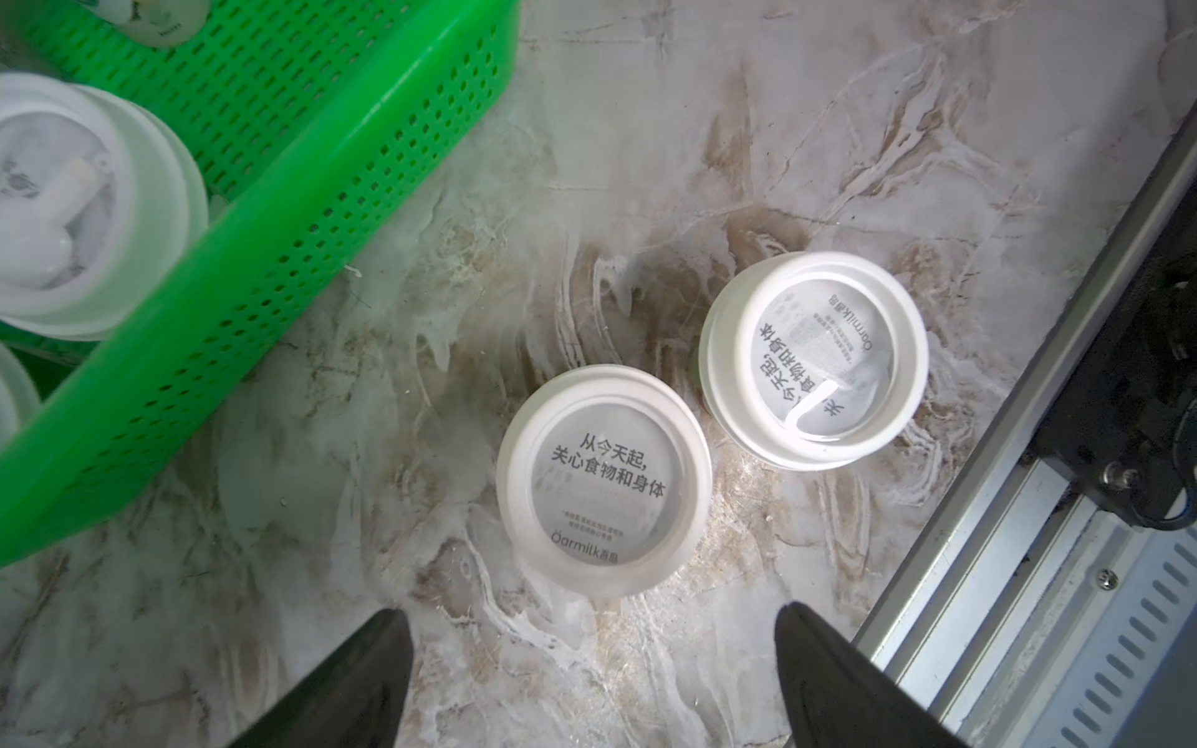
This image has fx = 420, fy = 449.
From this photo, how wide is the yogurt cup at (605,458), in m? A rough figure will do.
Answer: 0.07 meters.
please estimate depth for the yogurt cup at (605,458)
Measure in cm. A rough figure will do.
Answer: 14 centimeters.
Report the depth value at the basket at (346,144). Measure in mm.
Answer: 107 millimeters.
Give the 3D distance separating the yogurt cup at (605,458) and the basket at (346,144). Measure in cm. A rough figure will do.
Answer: 11 centimeters.
